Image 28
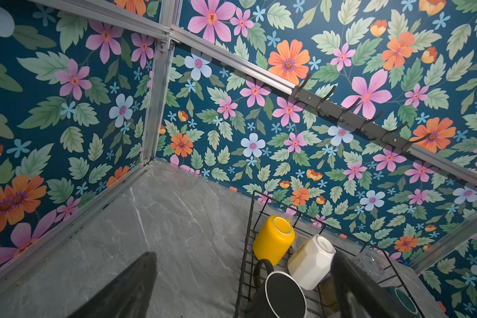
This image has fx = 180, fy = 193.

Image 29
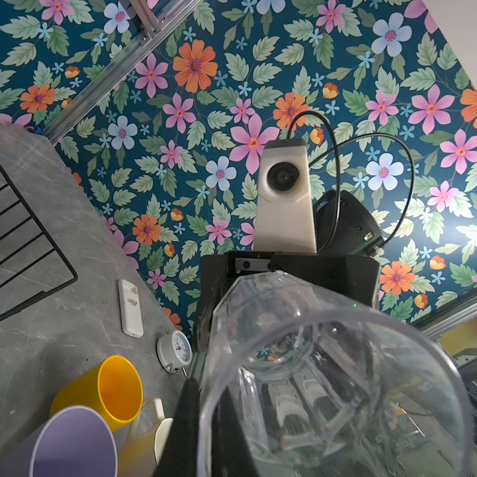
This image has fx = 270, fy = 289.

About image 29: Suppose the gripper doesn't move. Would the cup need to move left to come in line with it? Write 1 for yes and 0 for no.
0
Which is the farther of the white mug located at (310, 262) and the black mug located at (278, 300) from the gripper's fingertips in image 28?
the white mug
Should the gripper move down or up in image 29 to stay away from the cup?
up
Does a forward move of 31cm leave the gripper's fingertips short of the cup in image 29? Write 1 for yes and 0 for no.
0
